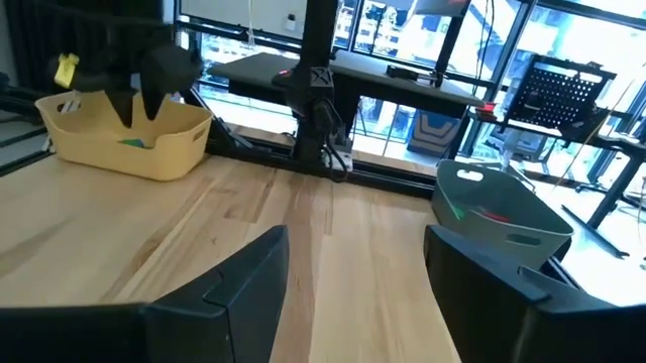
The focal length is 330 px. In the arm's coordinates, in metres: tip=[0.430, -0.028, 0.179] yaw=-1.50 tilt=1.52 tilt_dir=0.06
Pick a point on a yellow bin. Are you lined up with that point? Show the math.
Yellow bin: pixel (172, 159)
Where the gripper would land, going straight down: below the picture
Offset right in the picture ~ -0.201 m
Offset up in the picture ~ 0.331 m
Picture right, in the arm's axes = (cos(yaw), sin(yaw)) = (cos(-1.50), sin(-1.50)) = (0.071, -0.997)
Picture up, in the arm's axes = (-sin(yaw), cos(yaw)) = (0.997, 0.071)
Move = offset right * picture right + offset up * picture up = -0.201 * (0.071, -0.997) + 0.331 * (0.997, 0.071) = (0.316, 0.224) m
Goal = tip + move = (0.430, -0.028) + (0.316, 0.224) = (0.746, 0.196) m
Length of the move = sqrt(0.316**2 + 0.224**2) = 0.387 m
Lined up (within 0.02 m)? 0.387 >= 0.02, so no
